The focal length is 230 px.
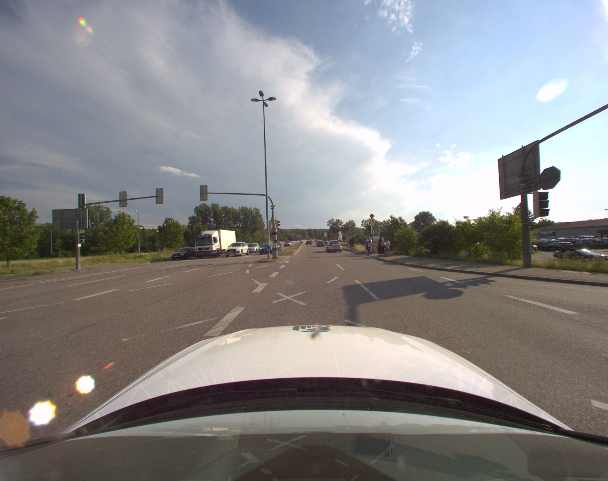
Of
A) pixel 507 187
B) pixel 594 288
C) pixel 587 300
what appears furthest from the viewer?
pixel 507 187

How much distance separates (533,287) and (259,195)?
1706 centimetres

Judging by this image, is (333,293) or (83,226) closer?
(333,293)

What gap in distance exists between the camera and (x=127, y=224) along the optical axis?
41.7 meters

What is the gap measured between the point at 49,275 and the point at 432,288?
24.6m

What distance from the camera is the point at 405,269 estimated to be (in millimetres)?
11494

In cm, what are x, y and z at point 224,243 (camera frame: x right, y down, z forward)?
(-1105, 54, 2986)

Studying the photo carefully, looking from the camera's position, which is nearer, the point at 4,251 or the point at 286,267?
the point at 286,267

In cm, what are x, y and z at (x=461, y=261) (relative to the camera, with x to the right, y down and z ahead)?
(843, 122, 1255)

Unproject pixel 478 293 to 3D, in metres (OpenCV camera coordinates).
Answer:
(4.67, 1.46, 6.23)

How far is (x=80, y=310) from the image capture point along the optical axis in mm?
5316

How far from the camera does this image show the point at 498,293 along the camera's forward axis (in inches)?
239

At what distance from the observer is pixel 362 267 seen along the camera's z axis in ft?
41.1

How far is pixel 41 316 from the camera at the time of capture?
511cm

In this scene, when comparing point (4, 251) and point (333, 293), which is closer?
point (333, 293)

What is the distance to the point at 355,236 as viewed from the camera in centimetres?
4305

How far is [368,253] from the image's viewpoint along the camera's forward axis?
21.9 meters

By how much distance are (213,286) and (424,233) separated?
46.2 feet

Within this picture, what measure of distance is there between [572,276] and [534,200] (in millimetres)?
3470

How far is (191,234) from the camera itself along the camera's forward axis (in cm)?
6934

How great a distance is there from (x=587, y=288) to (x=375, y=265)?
25.2ft

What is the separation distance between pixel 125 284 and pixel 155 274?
3.20m

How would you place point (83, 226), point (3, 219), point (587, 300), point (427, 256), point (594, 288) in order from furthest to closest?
1. point (3, 219)
2. point (83, 226)
3. point (427, 256)
4. point (594, 288)
5. point (587, 300)
